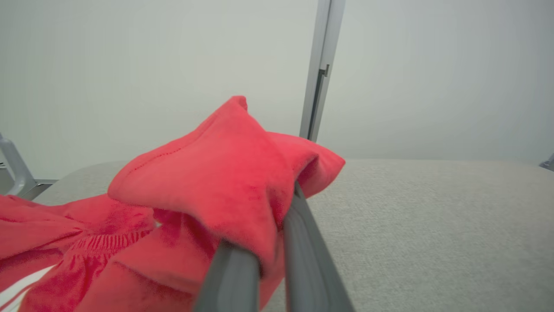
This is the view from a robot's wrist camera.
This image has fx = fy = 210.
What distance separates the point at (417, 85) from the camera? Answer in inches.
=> 25.2 in.
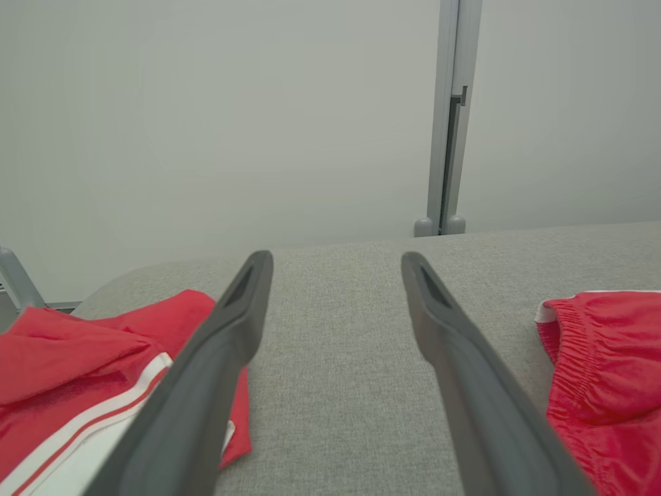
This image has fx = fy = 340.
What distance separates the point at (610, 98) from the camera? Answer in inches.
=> 22.5 in.
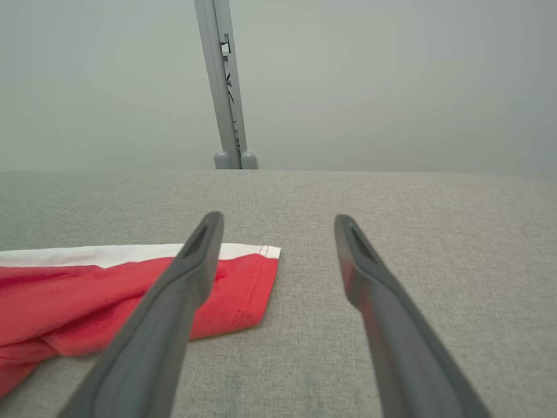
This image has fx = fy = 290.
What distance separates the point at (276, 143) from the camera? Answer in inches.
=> 26.2 in.
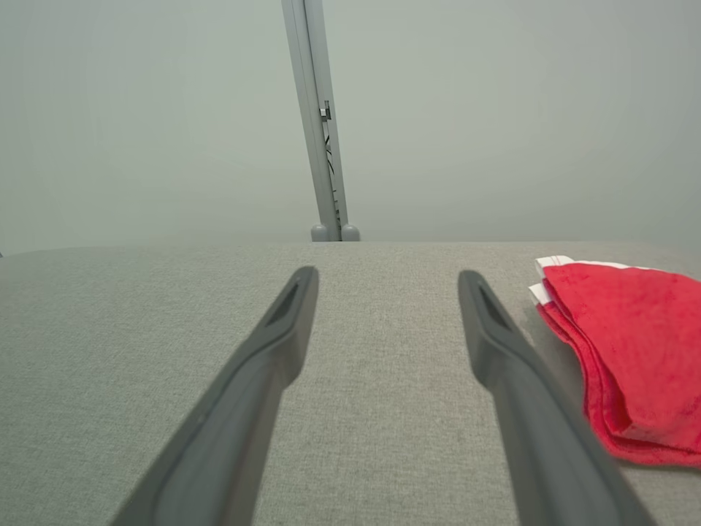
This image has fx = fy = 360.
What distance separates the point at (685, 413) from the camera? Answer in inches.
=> 7.1 in.
